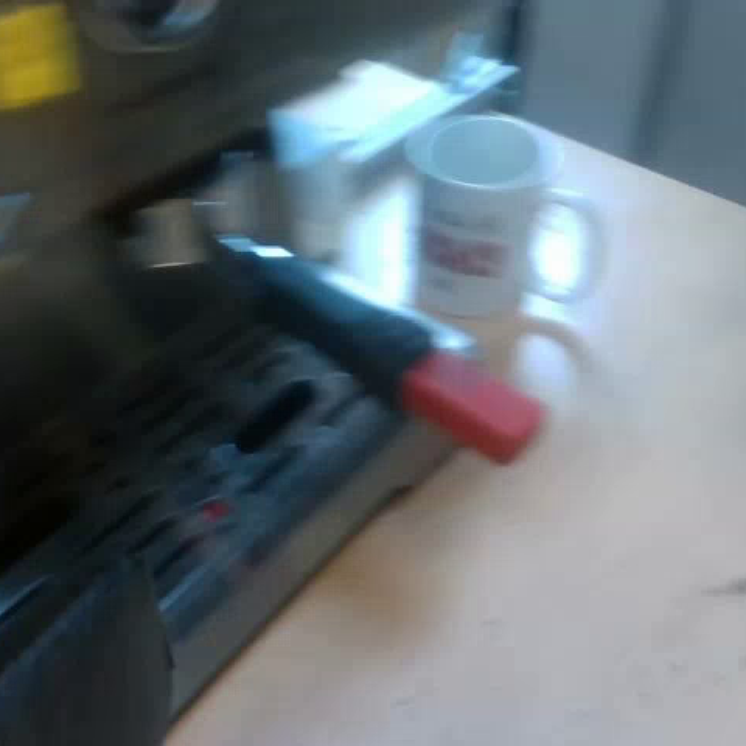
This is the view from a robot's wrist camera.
Left/right direction to push the drip tray at (227,465) to the handle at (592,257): right.
To place the white mug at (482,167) at the drip tray at (227,465), the robot would have to move it horizontally to the left in the image.
The answer for where the drip tray at (227,465) is vertically in the image relative to the handle is down.
